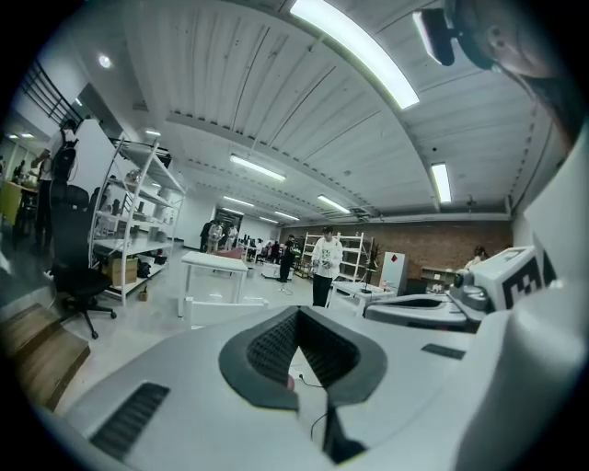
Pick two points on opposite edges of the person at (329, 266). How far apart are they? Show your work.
True span ≈ 45.2 cm
Endpoints: (312, 266), (339, 266)
Apparent span = 339 − 312 = 27 px
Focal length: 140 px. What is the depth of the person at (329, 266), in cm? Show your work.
Distance = focal length × true span / apparent span = 140 × 45.2 / 27 = 234.4 cm
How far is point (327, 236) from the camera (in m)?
2.41
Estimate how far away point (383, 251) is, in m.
3.86
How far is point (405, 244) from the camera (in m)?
3.37
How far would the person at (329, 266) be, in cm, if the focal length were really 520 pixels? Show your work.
Distance = focal length × true span / apparent span = 520 × 45.2 / 27 = 870.5 cm
